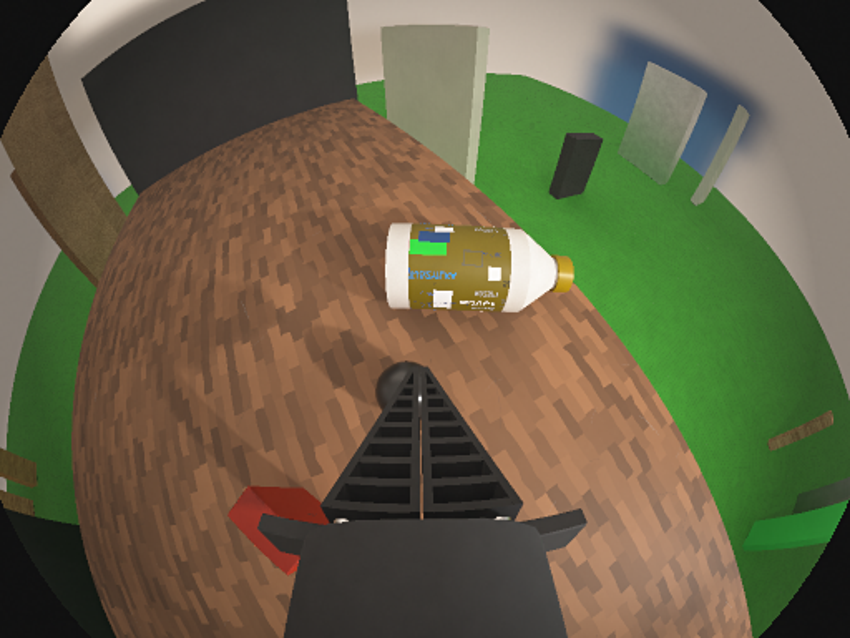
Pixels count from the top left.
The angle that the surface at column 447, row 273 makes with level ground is 49 degrees.
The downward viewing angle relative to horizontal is 58 degrees.
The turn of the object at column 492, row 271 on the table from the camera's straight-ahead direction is 87 degrees.
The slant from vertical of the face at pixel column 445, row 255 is 62 degrees.
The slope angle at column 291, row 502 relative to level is 90 degrees.
